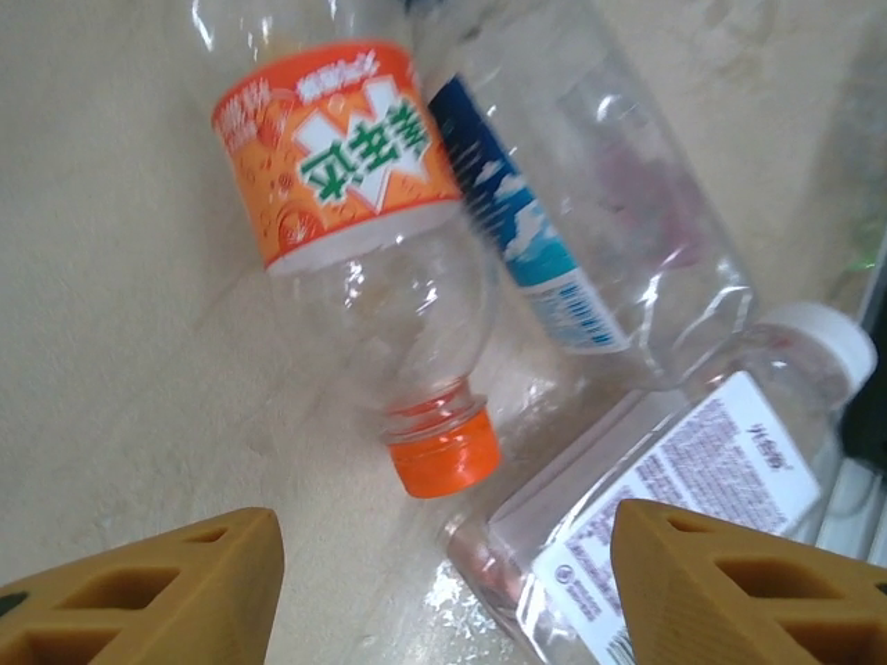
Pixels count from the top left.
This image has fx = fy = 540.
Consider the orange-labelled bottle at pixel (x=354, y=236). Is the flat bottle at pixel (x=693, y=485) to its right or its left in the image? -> right
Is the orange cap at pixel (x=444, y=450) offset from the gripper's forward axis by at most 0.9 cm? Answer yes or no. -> no
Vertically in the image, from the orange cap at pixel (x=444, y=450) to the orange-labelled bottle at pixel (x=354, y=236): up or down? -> up
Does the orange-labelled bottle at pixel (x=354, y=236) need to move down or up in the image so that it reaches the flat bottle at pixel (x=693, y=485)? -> down
